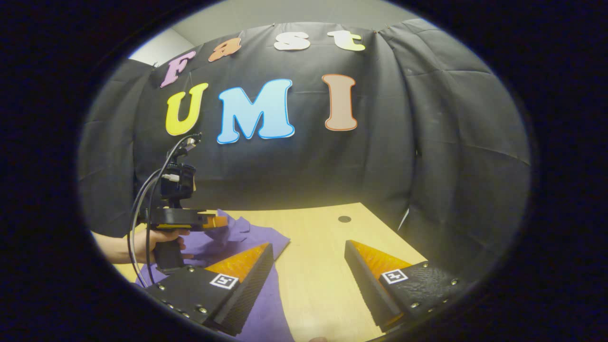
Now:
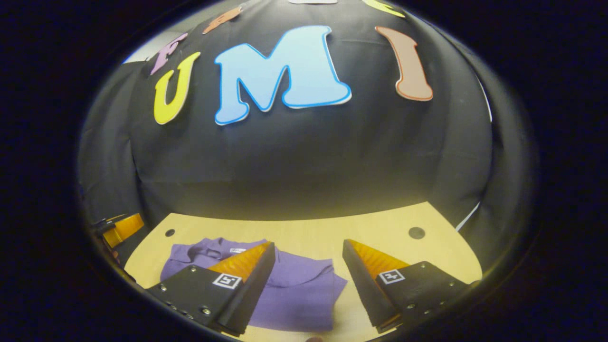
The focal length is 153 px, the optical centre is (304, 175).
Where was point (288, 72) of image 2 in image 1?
[263, 116]
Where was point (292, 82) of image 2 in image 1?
[264, 122]
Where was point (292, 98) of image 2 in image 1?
[263, 132]
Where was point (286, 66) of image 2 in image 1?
[262, 112]
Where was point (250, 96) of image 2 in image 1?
[240, 128]
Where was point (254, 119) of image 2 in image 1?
[241, 142]
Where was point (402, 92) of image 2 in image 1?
[329, 127]
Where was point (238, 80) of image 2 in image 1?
[234, 116]
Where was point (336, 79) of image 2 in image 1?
[287, 122]
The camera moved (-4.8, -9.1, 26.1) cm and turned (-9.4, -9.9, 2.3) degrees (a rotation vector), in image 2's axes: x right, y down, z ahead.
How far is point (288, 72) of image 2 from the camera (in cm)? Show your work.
In image 1: (263, 116)
Lens distortion: too large to triangulate
Estimated depth ~ 27.8 cm
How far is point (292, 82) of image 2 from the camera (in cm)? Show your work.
In image 1: (264, 122)
Lens distortion: too large to triangulate
Estimated depth ~ 28.8 cm
